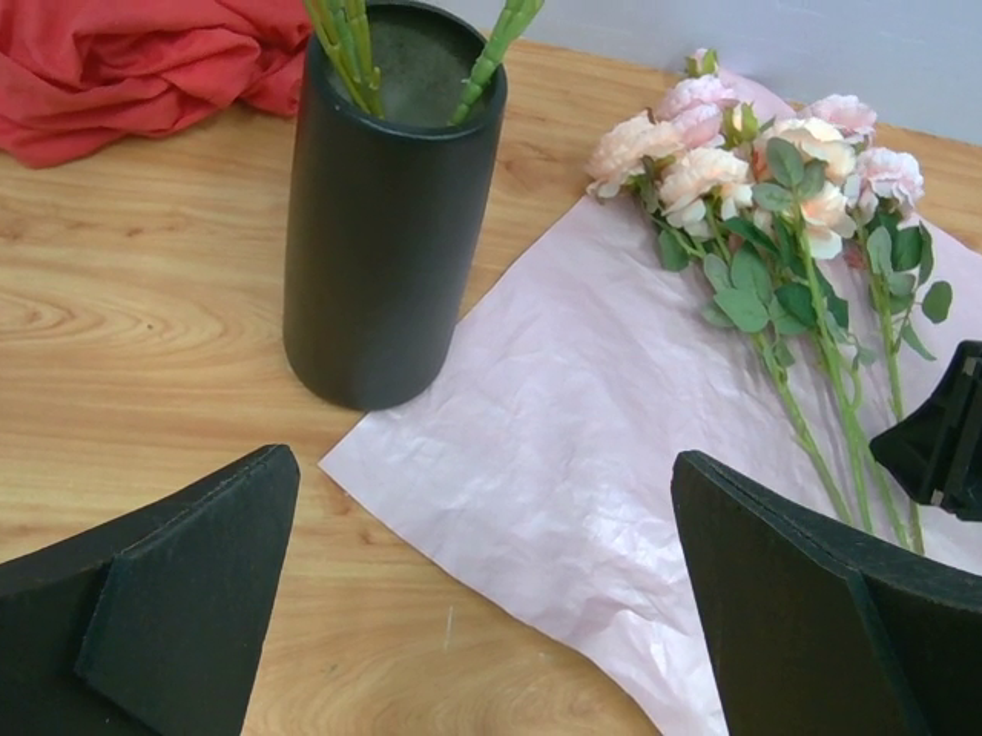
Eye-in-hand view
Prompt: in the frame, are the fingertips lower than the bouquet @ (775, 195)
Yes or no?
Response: Yes.

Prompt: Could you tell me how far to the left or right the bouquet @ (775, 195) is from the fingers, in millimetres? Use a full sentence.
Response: Measured left/right from the fingertips, the bouquet @ (775, 195) sits 207 mm right.

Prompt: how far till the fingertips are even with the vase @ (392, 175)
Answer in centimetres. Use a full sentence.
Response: Depth-wise, along the approach, the vase @ (392, 175) lies in front of the fingers by 11.9 cm.

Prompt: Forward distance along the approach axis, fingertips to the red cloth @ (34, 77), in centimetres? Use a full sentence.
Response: Depth-wise, along the approach, the red cloth @ (34, 77) lies in front of the fingers by 27.9 cm.

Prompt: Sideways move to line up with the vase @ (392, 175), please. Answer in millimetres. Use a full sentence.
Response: To be in line with the vase @ (392, 175), the fingertips should slide 33 mm left.

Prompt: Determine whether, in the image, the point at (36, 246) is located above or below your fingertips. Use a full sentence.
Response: The point at (36, 246) appears above the fingertips in the image.

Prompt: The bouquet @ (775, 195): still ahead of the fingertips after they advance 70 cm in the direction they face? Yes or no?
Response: No

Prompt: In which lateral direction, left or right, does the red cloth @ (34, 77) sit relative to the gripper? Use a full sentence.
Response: Measured against the claw, the red cloth @ (34, 77) lies left.

